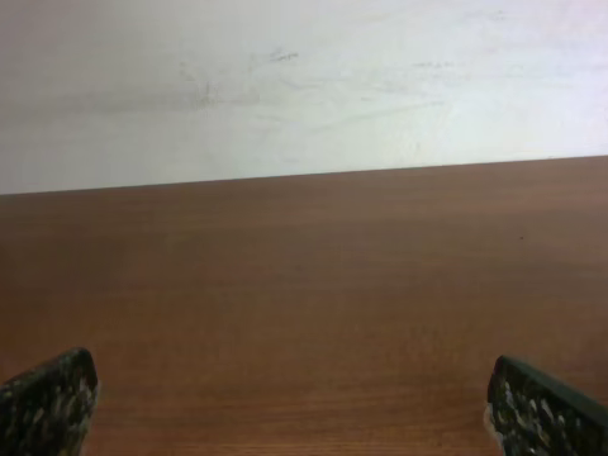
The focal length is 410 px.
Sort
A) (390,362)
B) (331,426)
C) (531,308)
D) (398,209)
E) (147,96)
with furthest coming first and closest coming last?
(147,96) → (398,209) → (531,308) → (390,362) → (331,426)

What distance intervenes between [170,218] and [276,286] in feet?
0.707

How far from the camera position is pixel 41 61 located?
553 millimetres

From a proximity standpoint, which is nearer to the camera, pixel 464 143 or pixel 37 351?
pixel 37 351

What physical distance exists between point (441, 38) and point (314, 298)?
382mm

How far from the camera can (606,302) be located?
1.128 ft

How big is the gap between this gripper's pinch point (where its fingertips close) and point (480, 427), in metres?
0.219

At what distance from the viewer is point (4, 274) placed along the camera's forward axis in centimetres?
45.6

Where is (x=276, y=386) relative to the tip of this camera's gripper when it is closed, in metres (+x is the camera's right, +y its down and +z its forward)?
(-0.018, 0.081, 0.202)

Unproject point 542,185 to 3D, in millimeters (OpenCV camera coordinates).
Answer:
(310, -55, 534)

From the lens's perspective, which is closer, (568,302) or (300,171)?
(568,302)

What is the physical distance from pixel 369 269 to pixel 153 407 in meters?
0.227

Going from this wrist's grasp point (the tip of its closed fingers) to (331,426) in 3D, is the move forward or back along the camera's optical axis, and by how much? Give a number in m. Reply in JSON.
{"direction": "forward", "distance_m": 0.172}

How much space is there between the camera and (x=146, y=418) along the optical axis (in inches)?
11.13

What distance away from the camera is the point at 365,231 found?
47.3 centimetres

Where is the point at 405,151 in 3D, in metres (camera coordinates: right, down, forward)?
(0.150, -0.113, 0.607)

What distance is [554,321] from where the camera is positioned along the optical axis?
33.0cm

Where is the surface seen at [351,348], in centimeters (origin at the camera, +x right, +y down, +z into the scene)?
(3.7, 9.5, 32.2)

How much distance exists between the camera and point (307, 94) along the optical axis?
1.866 feet

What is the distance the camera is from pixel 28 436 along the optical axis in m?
0.071

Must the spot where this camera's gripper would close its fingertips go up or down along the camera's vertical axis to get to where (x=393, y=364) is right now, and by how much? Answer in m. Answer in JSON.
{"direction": "down", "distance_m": 0.068}

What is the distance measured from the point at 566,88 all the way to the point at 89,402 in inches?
25.88

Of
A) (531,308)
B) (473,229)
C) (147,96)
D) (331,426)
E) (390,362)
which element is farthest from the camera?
(147,96)

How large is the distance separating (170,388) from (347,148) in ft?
1.370

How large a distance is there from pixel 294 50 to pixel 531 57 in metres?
0.311

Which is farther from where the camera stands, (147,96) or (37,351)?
(147,96)

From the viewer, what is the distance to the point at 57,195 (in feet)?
2.089
